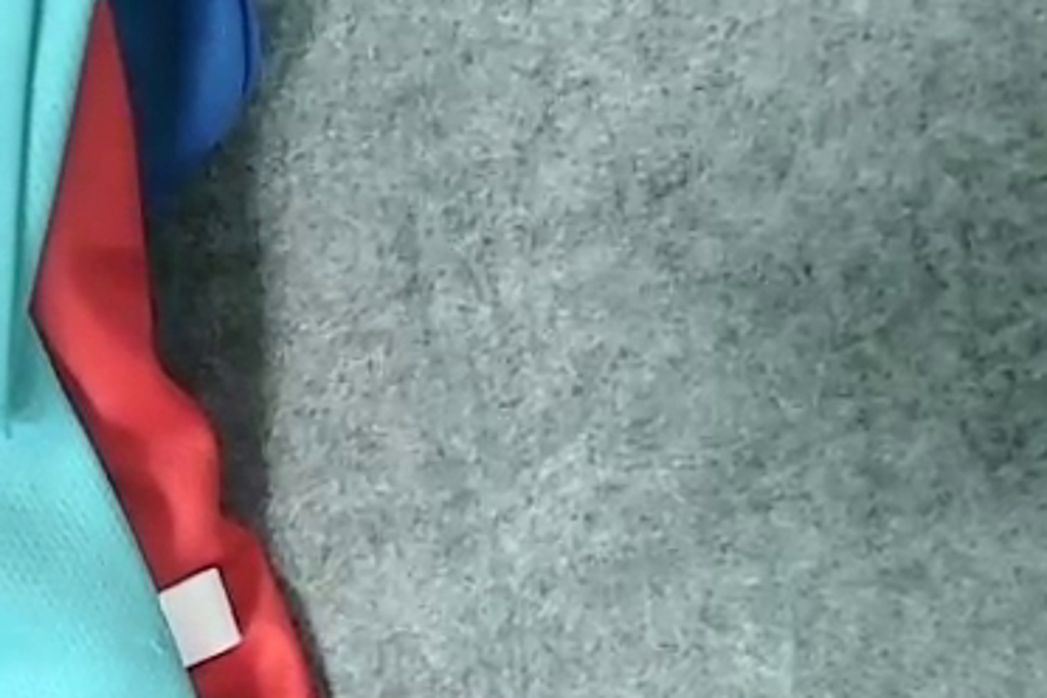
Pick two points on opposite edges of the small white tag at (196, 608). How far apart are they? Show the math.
Physical size ≈ 1.3 cm
Endpoints: (186, 581), (215, 654)
Size in the image = √((215 − 186)² + (654 − 581)²) = 79 px
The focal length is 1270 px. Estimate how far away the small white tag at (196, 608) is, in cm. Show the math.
Distance from the camera = focal length × physical size / size in the image = 1270 × 1.3 / 79 = 20.9 cm
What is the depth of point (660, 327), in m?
0.20
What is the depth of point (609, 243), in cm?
20.0
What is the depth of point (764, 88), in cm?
19.3
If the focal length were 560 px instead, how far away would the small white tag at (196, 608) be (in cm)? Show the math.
Distance from the camera = focal length × physical size / size in the image = 560 × 1.3 / 79 = 9.2 cm
